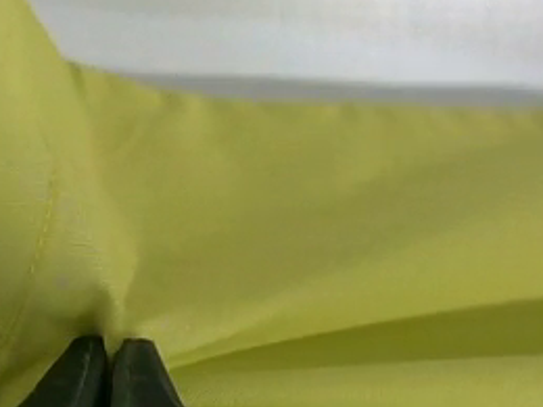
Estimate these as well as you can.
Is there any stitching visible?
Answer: Yes, on the left side.
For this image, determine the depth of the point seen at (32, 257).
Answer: Roughly 15.2 cm
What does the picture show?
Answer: A close-up of creased yellow-green fabric against a whitish surface, with dark gripper tips at the bottom left.
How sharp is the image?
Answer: Rather soft and slightly blurry.
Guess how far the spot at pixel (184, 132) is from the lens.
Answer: Roughly 29.6 cm
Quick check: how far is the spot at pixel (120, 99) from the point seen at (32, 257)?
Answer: Roughly 14.7 cm
